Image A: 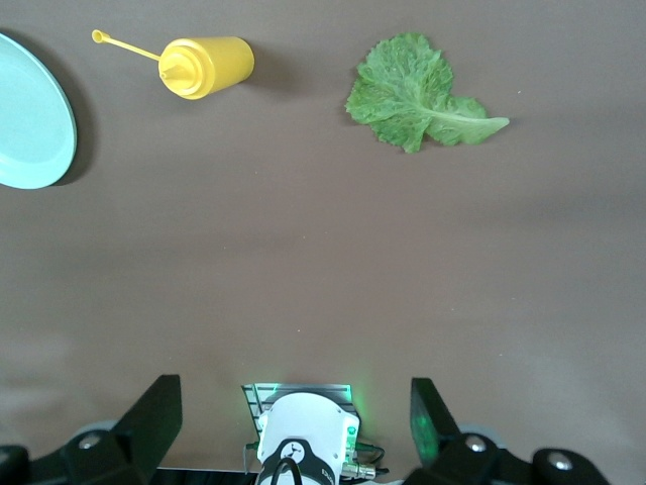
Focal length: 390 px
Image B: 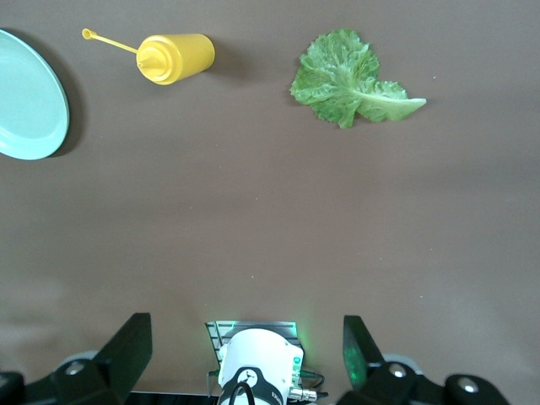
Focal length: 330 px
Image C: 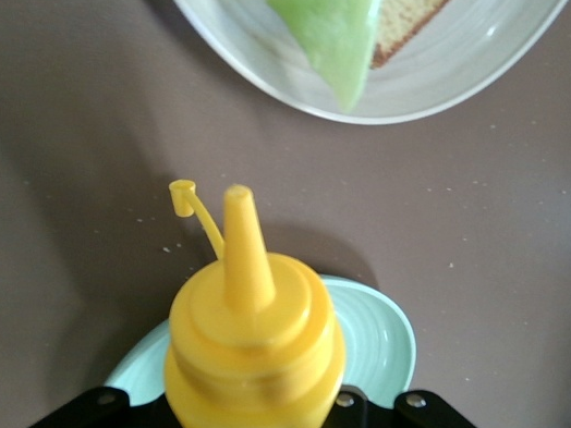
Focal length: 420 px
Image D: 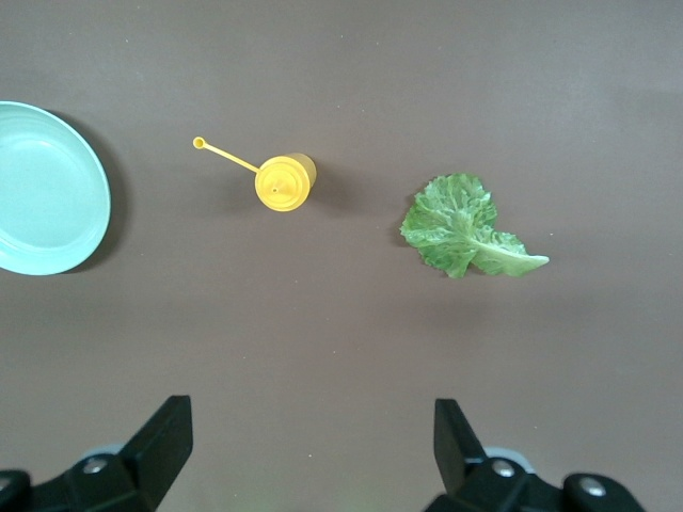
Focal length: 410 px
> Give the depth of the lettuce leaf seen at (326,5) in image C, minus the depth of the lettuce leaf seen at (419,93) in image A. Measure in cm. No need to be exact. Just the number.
-31
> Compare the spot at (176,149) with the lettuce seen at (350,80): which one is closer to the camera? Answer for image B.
lettuce seen at (350,80)
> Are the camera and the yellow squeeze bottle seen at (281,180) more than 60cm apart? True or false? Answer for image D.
False.
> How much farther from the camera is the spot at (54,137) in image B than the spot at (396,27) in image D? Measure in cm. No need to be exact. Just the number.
8
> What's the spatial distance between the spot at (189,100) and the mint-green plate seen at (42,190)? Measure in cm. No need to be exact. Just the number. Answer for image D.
21
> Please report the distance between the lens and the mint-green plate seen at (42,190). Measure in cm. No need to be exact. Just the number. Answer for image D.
49
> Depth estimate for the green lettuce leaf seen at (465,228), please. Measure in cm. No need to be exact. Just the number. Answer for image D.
49
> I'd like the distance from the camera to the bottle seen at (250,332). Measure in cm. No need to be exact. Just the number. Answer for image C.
9
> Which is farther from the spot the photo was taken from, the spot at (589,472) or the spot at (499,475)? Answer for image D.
spot at (589,472)
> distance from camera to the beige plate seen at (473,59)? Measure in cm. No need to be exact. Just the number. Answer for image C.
19
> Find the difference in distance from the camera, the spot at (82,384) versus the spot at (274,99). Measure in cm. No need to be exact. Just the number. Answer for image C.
3
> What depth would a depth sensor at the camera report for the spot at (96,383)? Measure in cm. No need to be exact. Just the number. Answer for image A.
76
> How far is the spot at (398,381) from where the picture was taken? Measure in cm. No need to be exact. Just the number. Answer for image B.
10
